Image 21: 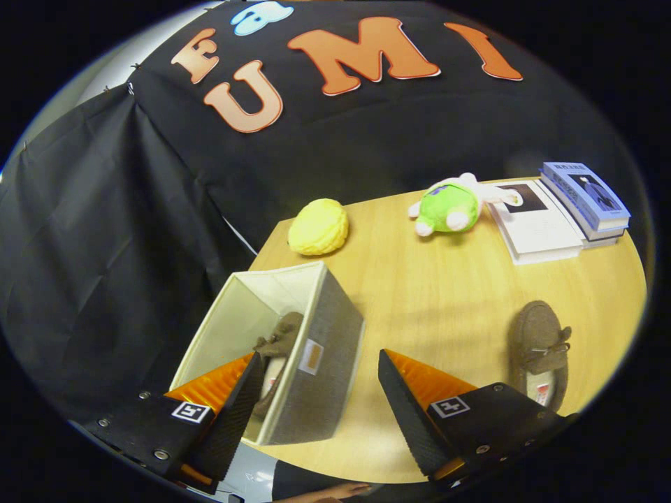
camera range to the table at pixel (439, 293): 36 cm
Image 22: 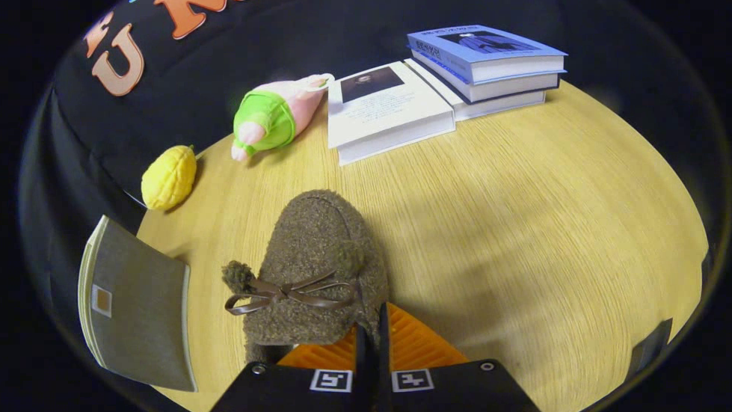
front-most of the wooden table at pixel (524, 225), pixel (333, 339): Pixel (333, 339)
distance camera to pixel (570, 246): 15 cm
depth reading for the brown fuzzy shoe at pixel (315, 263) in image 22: 14 cm
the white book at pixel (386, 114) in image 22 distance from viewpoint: 30 cm
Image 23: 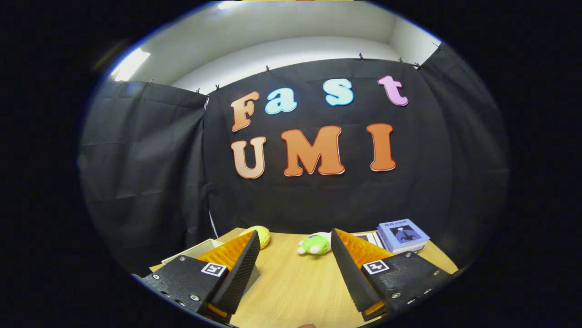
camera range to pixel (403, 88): 63 cm
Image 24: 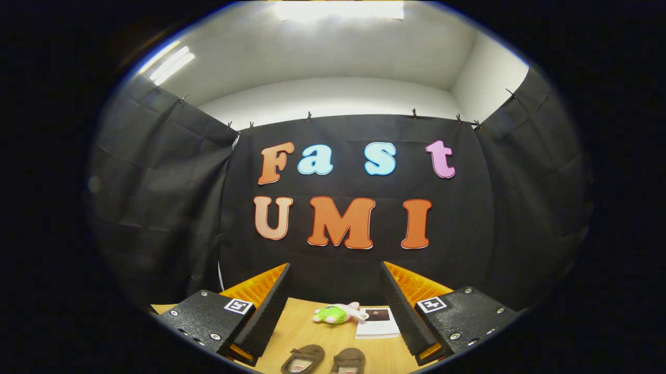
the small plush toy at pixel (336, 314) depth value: 47 cm
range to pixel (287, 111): 166 cm
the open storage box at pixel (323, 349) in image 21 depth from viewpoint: 24 cm
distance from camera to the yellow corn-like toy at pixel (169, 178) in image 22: 40 cm
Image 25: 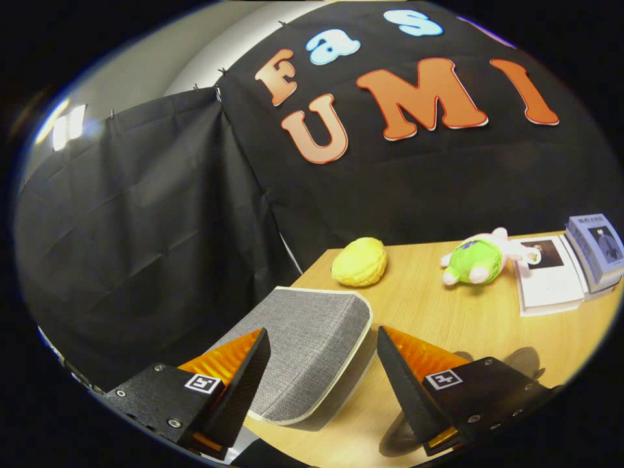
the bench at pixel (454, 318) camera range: 32 cm
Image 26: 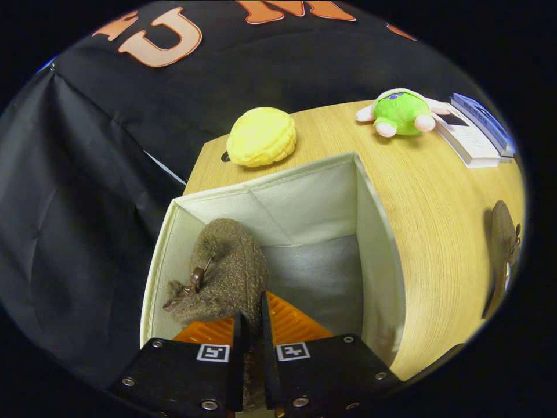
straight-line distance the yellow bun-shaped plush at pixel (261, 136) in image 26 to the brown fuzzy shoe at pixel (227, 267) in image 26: 29 cm
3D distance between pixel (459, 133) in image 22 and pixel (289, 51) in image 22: 50 cm
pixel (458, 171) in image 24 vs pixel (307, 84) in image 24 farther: Pixel (307, 84) in image 24
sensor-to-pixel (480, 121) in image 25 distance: 38 cm
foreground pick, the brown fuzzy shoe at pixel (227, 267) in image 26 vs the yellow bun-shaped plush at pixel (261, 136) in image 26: The brown fuzzy shoe
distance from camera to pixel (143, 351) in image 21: 59 cm
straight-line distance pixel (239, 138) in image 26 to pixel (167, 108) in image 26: 47 cm
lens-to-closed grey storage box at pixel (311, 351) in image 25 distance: 22 cm
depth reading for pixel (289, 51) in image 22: 47 cm
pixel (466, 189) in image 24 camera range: 78 cm
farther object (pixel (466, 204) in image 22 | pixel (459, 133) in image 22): Pixel (459, 133) in image 22
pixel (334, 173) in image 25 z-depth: 83 cm
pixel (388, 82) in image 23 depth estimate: 67 cm
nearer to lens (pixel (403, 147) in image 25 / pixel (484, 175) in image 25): Pixel (484, 175) in image 25
